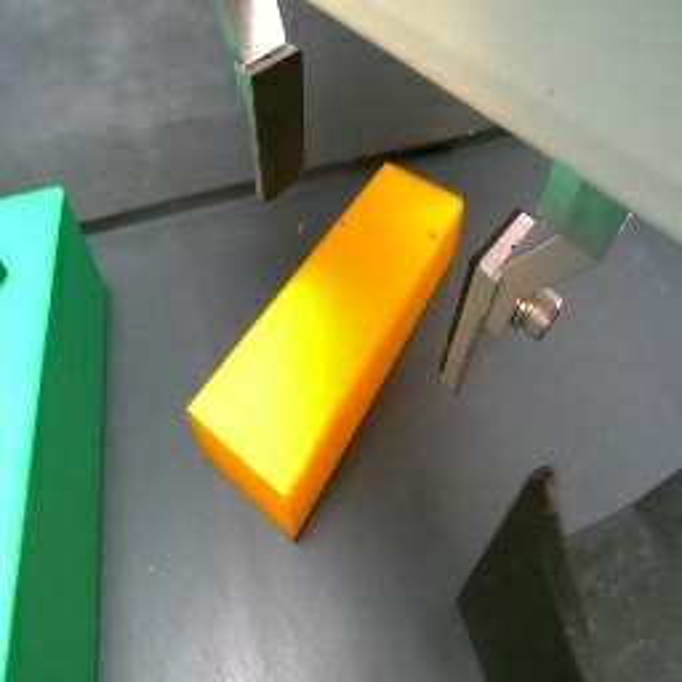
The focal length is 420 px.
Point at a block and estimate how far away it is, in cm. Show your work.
Pixel: (283, 408)
Edge pixels: (267, 308), (384, 373)
Size in pixels = √((384 − 267)² + (373 − 308)²) = 134 px
Physical size ≈ 5.5 cm
Depth = focal length × physical size / size in pixels = 420 × 5.5 / 134 = 17.2 cm
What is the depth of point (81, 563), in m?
0.146
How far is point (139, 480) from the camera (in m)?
0.177
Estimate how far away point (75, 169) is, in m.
0.248
